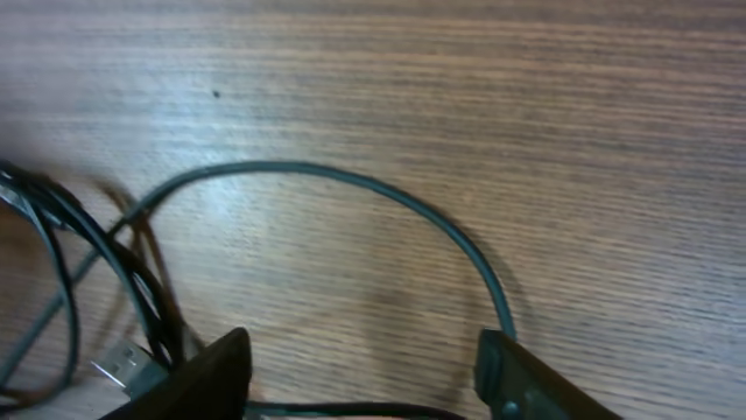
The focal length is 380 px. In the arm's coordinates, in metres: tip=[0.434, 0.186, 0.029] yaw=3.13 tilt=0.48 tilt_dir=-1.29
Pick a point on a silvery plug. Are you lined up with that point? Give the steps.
Silvery plug: pixel (124, 368)
Where the gripper would land: (385, 310)
Offset right in the image ≈ -0.096 m
Offset up in the image ≈ -0.023 m
Image right, in the arm's axes = (cos(yaw), sin(yaw)) = (cos(3.13), sin(3.13)) = (-1.000, 0.012)
Image up, in the arm's axes = (-sin(yaw), cos(yaw)) = (-0.012, -1.000)
Move = offset right * image right + offset up * image up = -0.096 * (-1.000, 0.012) + (-0.023) * (-0.012, -1.000) = (0.096, 0.022) m
Goal = tip + move = (0.434, 0.186) + (0.096, 0.022) = (0.530, 0.208) m
Length of the move = sqrt(0.096^2 + 0.022^2) = 0.098 m
Lined up (within 0.02 m)? 0.098 >= 0.02, so no
